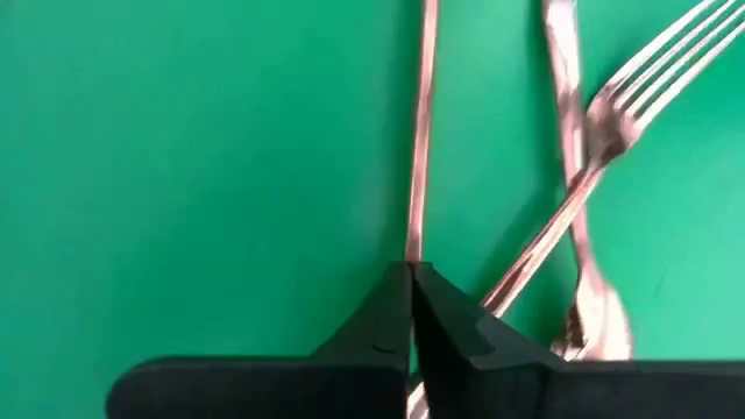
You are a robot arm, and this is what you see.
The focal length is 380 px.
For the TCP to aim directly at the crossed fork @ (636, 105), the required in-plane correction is eight centimetres right and four centimetres up.
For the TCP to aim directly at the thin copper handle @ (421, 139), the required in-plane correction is zero centimetres right and four centimetres up.
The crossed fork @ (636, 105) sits thirteen centimetres from the camera.
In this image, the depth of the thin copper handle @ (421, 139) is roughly eleven centimetres.
